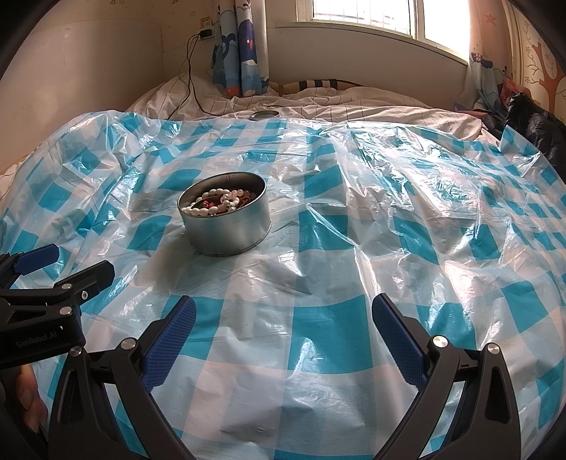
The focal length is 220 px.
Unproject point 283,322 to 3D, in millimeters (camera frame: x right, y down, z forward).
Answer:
(-1, 63, 154)

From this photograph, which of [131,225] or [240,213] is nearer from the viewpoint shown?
[240,213]

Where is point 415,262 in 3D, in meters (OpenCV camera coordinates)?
(0.126, 0.024, 0.184)

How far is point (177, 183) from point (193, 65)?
3.277 feet

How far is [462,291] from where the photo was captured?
152 millimetres

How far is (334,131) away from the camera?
479 millimetres

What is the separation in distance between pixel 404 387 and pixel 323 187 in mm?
247

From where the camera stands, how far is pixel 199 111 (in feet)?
2.314

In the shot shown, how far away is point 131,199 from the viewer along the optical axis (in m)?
0.293

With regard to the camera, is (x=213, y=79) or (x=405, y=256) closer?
(x=405, y=256)

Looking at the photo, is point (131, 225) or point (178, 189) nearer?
point (131, 225)

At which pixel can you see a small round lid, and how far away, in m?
(263, 114), 0.671 m

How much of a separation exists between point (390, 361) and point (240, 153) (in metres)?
0.393

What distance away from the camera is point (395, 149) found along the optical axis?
408 millimetres

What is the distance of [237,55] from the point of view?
0.655 metres

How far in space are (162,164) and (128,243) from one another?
21.0 cm

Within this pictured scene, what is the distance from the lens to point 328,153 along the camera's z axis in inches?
13.98

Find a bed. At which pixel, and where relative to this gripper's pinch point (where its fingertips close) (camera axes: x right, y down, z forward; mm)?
[371,103], offset (360, -594, 603)

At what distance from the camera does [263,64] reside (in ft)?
2.413
